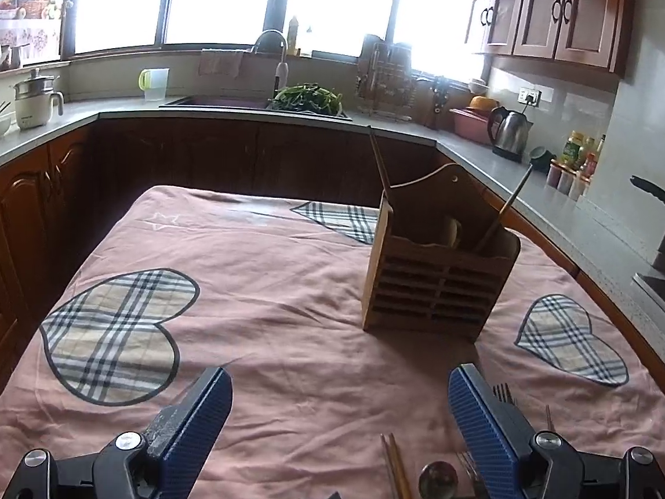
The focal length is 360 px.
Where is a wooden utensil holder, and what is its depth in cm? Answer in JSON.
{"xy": [439, 269], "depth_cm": 35.1}
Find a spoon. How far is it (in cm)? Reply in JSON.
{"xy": [437, 481], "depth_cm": 23.7}
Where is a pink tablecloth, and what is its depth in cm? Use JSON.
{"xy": [268, 301], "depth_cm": 39.7}
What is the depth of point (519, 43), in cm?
111.3
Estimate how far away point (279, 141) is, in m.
1.307
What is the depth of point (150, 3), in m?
1.418
